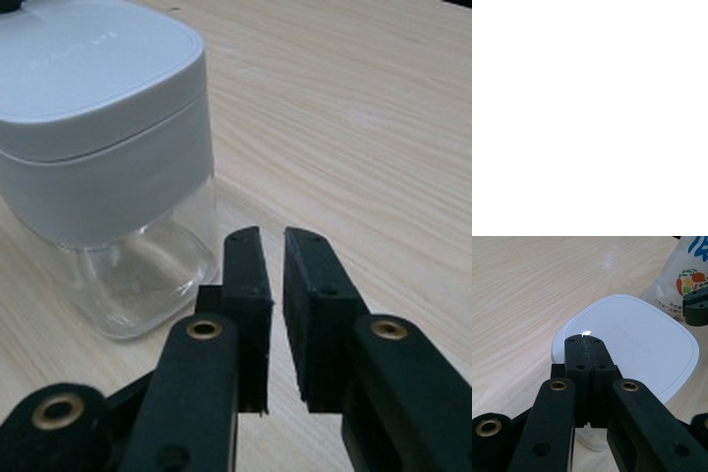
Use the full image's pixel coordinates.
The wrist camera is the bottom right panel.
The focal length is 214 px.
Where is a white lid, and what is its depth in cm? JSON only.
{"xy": [634, 343], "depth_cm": 11.8}
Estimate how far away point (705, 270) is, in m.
0.24
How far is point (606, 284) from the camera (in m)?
0.35
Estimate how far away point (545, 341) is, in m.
0.27
